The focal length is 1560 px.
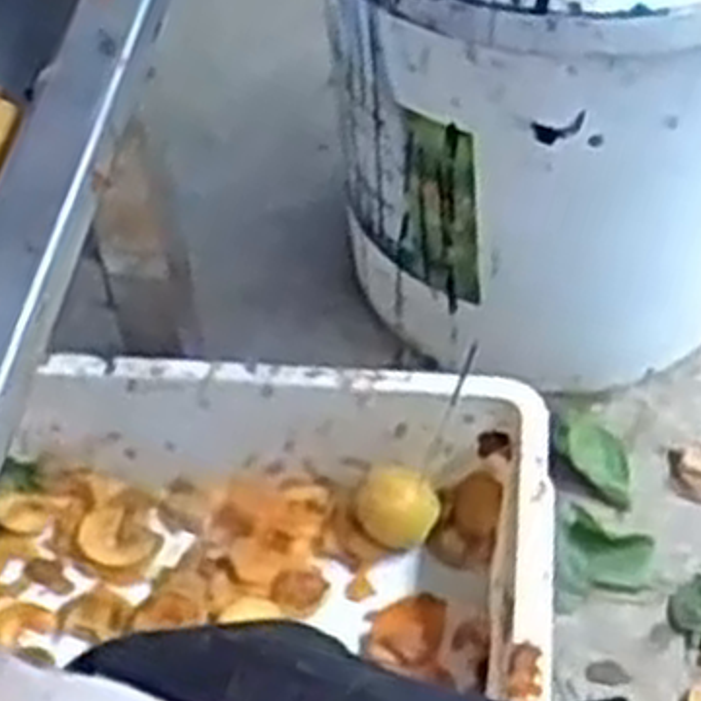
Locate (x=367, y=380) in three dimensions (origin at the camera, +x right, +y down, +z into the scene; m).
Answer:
(0.010, 0.017, 0.913)

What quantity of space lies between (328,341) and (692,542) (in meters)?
0.277

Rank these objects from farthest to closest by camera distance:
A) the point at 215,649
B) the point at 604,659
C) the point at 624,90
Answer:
the point at 604,659, the point at 624,90, the point at 215,649

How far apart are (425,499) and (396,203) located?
177mm

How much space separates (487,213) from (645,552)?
22.4cm

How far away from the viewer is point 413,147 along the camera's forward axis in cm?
88.5

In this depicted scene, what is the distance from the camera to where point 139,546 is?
0.944m

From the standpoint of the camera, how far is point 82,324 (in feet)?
3.105

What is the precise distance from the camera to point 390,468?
93.9 centimetres

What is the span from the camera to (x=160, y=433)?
3.122 feet

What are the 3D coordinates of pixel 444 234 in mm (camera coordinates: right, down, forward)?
(56, -69, 922)

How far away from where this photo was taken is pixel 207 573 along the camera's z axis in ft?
3.051

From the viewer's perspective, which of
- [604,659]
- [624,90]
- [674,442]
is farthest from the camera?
[674,442]

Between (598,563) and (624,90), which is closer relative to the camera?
(624,90)

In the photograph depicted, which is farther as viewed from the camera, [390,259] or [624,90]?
[390,259]

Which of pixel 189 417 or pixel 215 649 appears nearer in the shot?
pixel 215 649

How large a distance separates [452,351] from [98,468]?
0.765ft

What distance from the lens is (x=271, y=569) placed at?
929mm

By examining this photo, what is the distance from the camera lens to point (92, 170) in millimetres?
498

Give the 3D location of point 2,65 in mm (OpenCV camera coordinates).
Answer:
(-134, -111, 609)

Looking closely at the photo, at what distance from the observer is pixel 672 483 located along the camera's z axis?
0.969 metres

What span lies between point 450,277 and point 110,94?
458 millimetres

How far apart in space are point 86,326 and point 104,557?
0.136m
